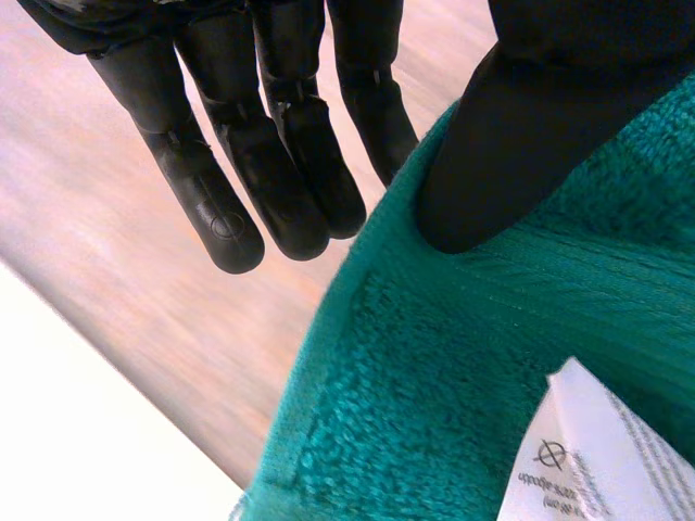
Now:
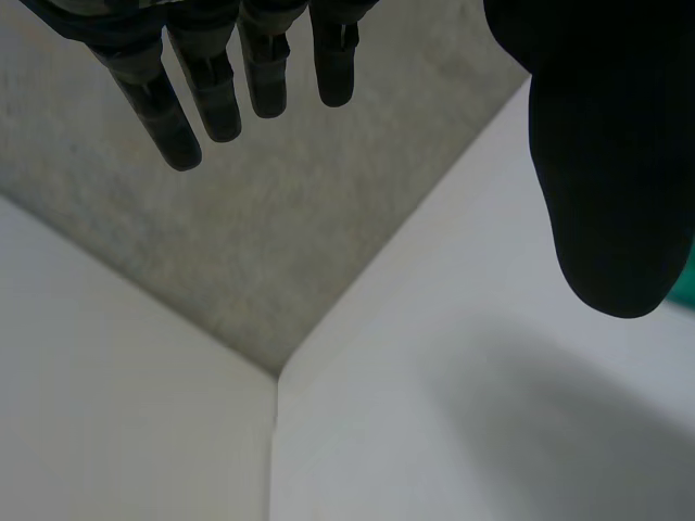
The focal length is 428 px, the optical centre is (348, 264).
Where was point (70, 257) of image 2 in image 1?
[212, 487]
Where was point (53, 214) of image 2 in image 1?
[202, 427]
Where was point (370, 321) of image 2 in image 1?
out of view
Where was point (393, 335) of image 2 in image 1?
out of view
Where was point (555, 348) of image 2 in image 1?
out of view
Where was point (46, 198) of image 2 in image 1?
[198, 409]
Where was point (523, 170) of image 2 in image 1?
out of view
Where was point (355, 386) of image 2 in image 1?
out of view
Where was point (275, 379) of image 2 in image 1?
out of view
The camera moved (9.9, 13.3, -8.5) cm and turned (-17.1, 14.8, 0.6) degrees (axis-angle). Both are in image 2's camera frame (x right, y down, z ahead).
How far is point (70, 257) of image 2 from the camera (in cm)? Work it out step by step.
In image 1: (212, 487)
Lens distortion: small
Corrected for the turn = (212, 487) rotated by (17.1, -14.8, -0.6) degrees = (101, 360)
Parallax in y = 360 - 257 = 103 px
Pixels from centre = 360 - 264 = 96 px
Depth = (focal length × move down - pixels from centre × move ahead) / parallax = (428 × 13.3 - 96 × (-8.5)) / 103 = (5692.4 - (-816)) / 103 = 6508.4 / 103 = 63.2 cm
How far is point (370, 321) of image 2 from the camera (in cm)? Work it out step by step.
In image 1: out of view, so can't triangulate
Estimated depth ≈ 57.2 cm
